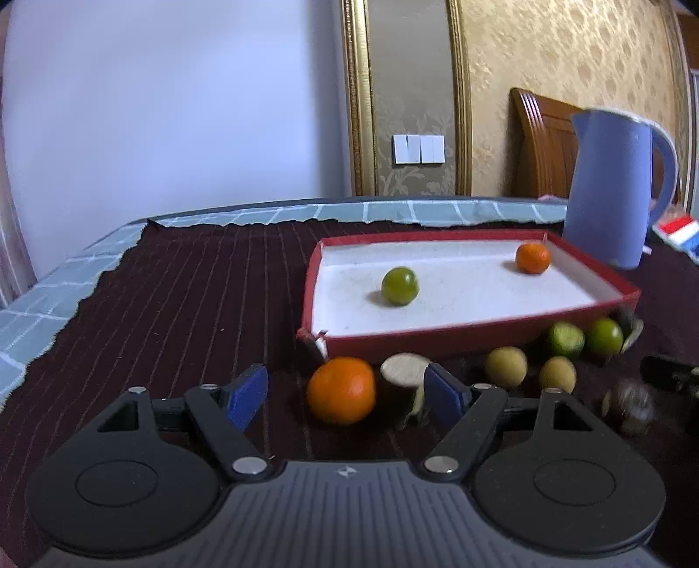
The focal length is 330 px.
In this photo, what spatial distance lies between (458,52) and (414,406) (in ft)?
3.539

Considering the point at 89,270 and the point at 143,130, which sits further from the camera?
the point at 143,130

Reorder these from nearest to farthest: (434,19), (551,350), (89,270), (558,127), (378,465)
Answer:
(378,465) → (551,350) → (89,270) → (434,19) → (558,127)

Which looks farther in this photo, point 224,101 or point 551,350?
point 224,101

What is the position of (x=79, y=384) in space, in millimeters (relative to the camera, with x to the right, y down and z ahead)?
(-238, 84, 211)

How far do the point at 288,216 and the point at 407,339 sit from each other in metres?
0.467

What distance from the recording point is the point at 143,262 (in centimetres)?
45.4

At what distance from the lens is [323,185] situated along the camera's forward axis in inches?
39.55

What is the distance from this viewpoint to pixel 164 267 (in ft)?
1.417

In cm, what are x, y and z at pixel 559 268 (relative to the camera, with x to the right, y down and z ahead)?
(27.3, -2.7, 35.6)

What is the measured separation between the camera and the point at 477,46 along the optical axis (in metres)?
0.845

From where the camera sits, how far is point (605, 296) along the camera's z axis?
0.277 metres

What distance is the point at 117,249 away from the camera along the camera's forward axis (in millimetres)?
548

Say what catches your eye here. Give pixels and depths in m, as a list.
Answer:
- blue kettle [616, 188]: 0.326 m
- green fruit [399, 285]: 0.294 m
- orange [532, 258]: 0.334 m
- red tray [476, 335]: 0.222 m

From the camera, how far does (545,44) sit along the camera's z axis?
0.870m

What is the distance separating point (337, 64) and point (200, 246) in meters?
0.720

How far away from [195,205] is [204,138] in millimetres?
215

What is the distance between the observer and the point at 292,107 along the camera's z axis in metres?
0.874
